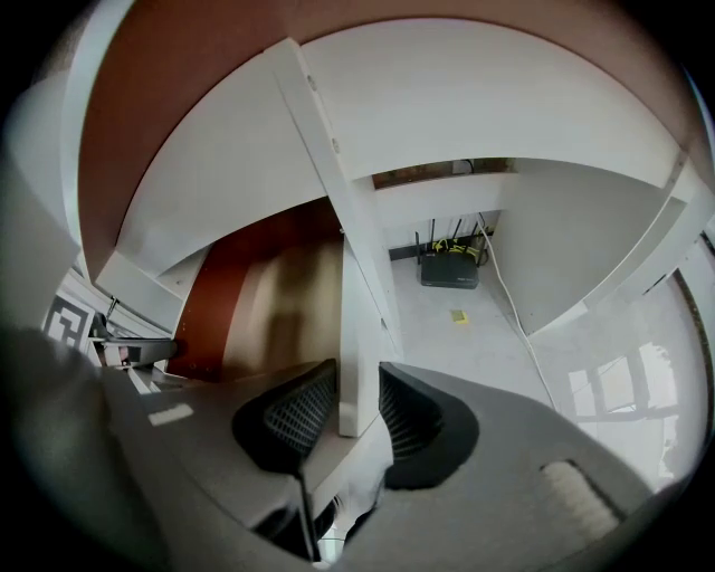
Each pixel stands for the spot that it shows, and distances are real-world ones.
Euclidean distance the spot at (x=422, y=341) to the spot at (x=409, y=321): 3.8 in.
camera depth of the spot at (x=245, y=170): 2.8 in.
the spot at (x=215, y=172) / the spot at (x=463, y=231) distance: 33.0 in.
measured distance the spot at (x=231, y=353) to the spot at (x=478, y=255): 36.1 in.
